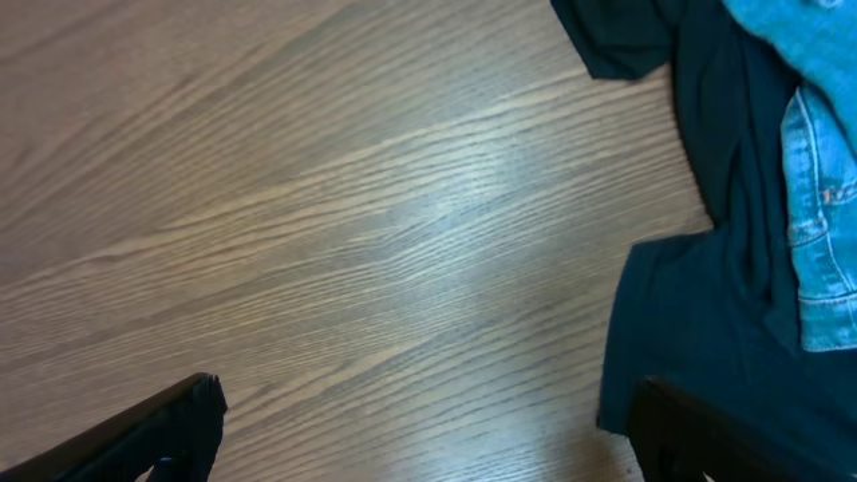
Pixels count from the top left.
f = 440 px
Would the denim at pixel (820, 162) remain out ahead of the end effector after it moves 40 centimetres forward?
No.
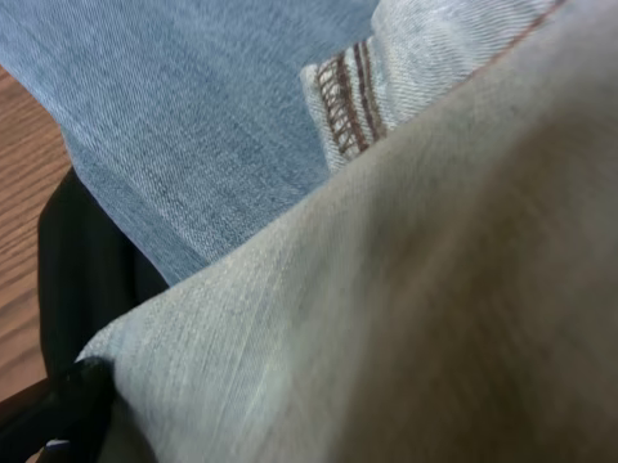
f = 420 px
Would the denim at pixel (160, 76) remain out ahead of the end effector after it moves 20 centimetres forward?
No.
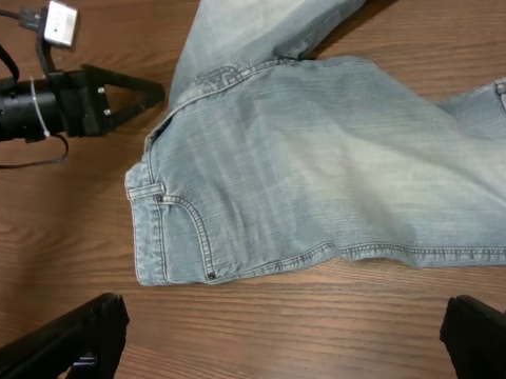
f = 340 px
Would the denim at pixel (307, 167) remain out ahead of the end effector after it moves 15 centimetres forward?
Yes.
